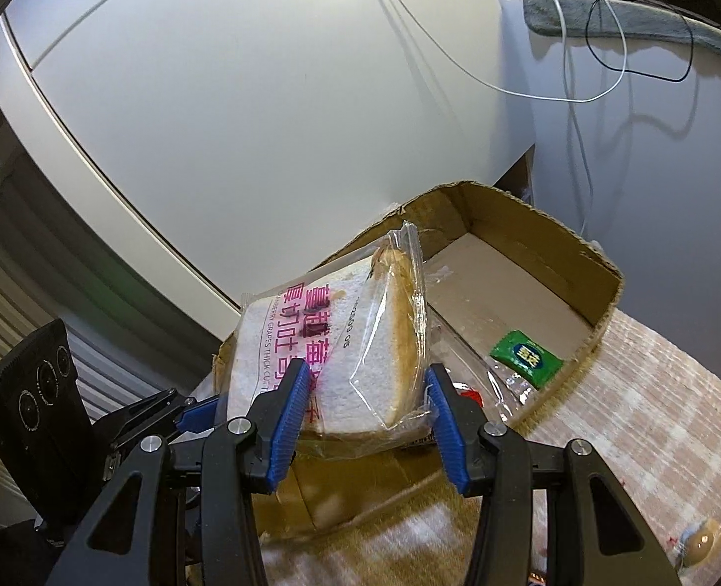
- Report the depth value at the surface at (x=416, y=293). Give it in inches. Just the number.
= 4.5
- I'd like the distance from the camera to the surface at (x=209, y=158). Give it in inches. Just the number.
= 9.4
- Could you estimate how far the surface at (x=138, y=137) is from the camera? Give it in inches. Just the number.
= 7.4
